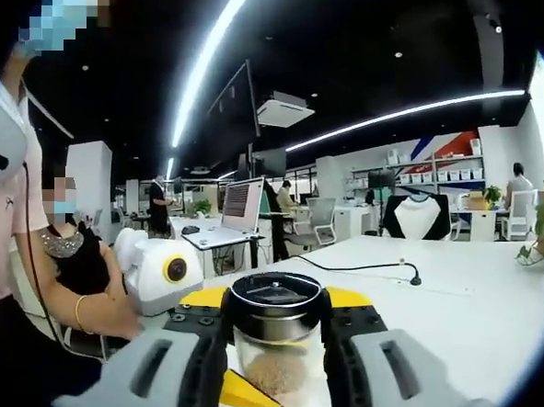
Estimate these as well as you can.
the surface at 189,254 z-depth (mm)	165
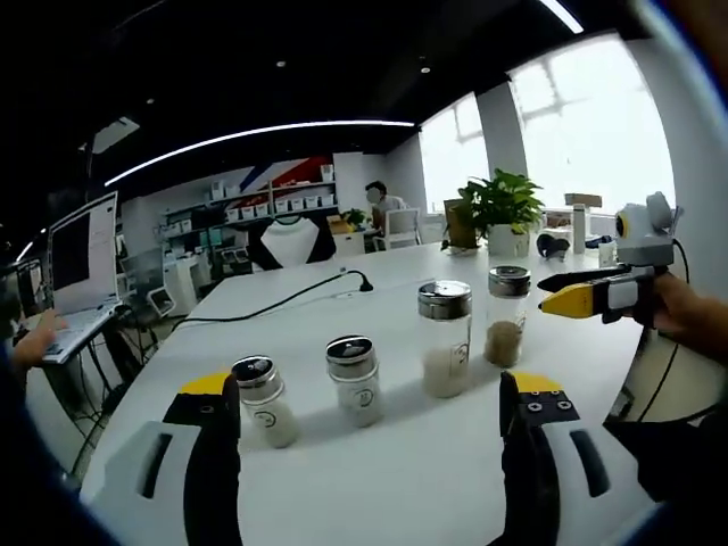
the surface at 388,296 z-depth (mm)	588
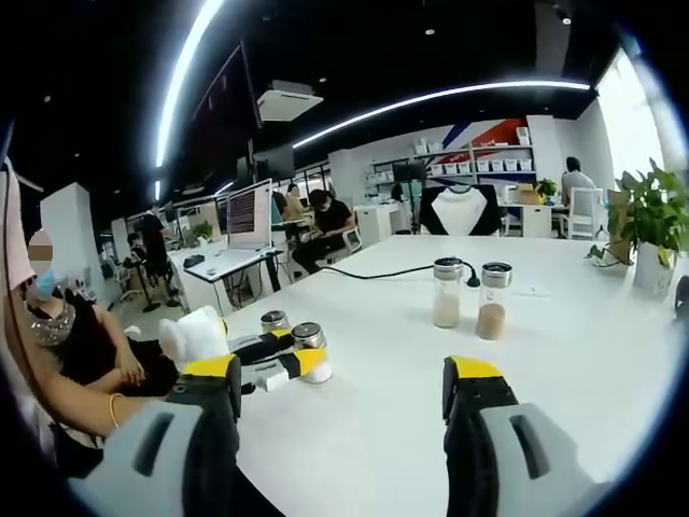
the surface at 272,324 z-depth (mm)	335
